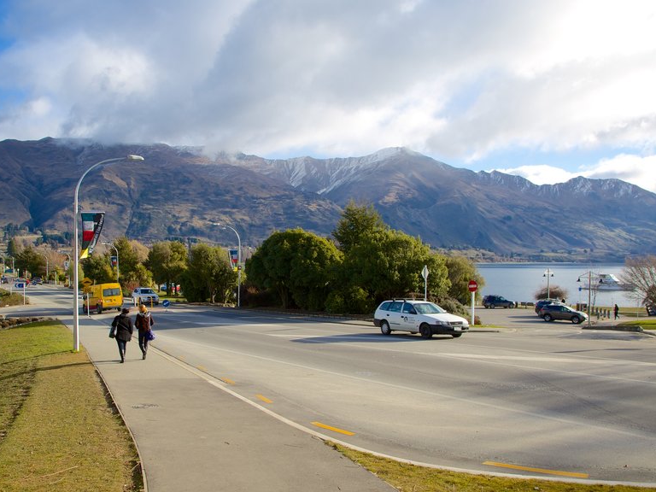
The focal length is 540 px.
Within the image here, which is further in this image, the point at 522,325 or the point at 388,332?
the point at 522,325

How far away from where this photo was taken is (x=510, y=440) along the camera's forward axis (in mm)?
8259

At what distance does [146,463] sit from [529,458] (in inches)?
192

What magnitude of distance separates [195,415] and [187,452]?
6.88ft

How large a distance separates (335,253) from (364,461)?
124 ft

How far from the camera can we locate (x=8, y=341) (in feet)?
73.2

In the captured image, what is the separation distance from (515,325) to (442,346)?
20528 millimetres

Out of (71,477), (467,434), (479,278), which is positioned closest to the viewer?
(71,477)

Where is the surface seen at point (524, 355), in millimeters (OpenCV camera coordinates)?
(6329, 3567, 18138)

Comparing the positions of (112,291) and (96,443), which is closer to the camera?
(96,443)

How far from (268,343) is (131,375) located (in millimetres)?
9788

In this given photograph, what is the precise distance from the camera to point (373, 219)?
51.0 m

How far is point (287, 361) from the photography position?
662 inches

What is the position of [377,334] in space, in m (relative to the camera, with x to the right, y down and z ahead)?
(2.38, 4.27, 26.44)

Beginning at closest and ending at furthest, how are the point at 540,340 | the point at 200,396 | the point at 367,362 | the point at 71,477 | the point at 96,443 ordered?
1. the point at 71,477
2. the point at 96,443
3. the point at 200,396
4. the point at 367,362
5. the point at 540,340

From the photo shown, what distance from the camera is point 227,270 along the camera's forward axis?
2298 inches

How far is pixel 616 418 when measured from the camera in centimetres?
966

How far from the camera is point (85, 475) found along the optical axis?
18.5 feet

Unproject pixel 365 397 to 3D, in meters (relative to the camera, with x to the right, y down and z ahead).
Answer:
(0.75, 3.13, 11.28)

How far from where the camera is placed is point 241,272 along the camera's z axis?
5451cm

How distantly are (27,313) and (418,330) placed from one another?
36.4 m

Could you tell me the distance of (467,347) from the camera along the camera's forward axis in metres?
20.8

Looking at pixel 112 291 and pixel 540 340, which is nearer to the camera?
pixel 540 340
